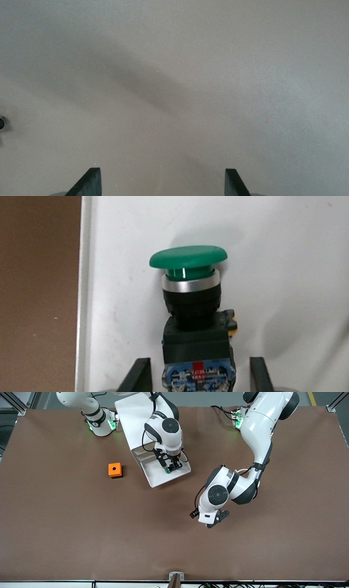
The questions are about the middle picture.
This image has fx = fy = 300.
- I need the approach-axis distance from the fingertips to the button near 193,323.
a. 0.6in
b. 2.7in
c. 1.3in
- a.
